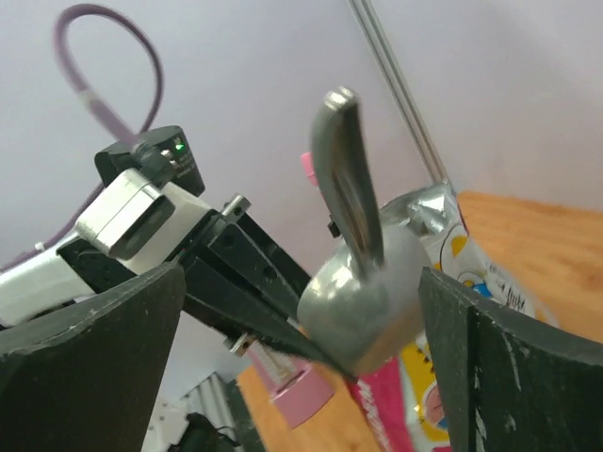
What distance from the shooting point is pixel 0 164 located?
0.71 metres

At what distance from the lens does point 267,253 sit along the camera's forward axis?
0.931 feet

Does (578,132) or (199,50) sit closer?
(578,132)

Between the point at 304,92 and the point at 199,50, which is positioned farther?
the point at 304,92

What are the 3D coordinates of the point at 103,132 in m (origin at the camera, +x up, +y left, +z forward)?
(0.172, 0.363, 0.750)

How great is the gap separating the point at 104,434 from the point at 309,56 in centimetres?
87.7

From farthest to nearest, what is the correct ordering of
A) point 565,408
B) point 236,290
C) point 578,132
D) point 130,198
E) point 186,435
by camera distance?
1. point 578,132
2. point 186,435
3. point 236,290
4. point 130,198
5. point 565,408

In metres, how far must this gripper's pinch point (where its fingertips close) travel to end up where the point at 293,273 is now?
0.14

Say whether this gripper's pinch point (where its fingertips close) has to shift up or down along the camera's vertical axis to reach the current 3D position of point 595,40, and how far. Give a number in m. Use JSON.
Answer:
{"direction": "up", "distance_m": 0.275}

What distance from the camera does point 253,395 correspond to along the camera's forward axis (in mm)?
791

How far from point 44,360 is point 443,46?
0.86 meters

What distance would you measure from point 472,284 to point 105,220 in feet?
1.09

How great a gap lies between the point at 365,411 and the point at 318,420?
0.690 ft

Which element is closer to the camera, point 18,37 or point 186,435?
point 186,435

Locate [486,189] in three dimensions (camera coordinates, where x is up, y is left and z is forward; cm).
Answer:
(8.5, -43.6, 93.2)

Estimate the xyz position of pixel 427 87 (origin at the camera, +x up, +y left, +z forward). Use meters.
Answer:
(0.309, -0.280, 0.885)

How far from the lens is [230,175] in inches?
33.58

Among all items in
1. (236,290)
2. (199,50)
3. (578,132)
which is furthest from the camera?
(199,50)

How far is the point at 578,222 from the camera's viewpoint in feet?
2.31

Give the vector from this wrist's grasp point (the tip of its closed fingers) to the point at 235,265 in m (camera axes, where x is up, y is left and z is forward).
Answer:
(-0.006, 0.039, 0.094)

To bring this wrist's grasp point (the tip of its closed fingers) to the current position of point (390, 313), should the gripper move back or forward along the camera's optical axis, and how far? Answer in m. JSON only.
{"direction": "forward", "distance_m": 0.030}

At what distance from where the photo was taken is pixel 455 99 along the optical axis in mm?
835

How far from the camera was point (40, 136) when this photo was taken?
0.72m

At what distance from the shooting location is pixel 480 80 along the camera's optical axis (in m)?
0.75

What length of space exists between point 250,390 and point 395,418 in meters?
0.45

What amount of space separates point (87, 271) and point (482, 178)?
32.94 inches

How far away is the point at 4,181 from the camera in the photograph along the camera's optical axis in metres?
0.71
